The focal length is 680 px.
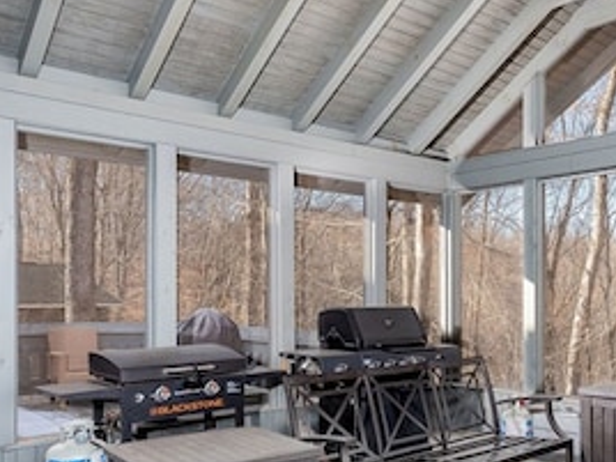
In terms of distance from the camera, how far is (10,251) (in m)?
4.85

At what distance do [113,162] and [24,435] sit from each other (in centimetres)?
194

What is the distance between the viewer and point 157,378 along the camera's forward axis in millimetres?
4372

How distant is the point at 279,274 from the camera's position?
584 cm

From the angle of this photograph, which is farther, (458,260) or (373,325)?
(458,260)

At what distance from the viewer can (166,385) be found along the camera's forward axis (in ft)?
14.5

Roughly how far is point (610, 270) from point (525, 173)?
1232 millimetres

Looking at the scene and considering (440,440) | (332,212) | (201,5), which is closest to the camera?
(440,440)

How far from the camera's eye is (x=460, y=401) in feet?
20.5

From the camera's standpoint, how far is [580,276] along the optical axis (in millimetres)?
5619

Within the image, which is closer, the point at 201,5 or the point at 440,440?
the point at 440,440

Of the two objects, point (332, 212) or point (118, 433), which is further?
point (332, 212)

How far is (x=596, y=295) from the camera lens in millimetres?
5457

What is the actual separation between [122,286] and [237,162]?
1.34 meters

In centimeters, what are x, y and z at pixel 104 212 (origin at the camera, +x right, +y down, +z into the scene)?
(-136, -10, 532)

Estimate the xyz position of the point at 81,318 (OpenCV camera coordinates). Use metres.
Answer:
(-1.47, 0.62, 5.09)

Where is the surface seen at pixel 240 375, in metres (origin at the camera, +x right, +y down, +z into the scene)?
(-0.42, 0.98, 4.71)

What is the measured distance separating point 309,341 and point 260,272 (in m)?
0.72

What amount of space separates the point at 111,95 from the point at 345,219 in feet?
7.09

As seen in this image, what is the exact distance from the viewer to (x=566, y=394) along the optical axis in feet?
18.3

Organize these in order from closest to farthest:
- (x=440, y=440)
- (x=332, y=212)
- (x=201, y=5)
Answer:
1. (x=440, y=440)
2. (x=201, y=5)
3. (x=332, y=212)

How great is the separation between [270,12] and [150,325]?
2400mm

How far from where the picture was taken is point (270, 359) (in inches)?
226
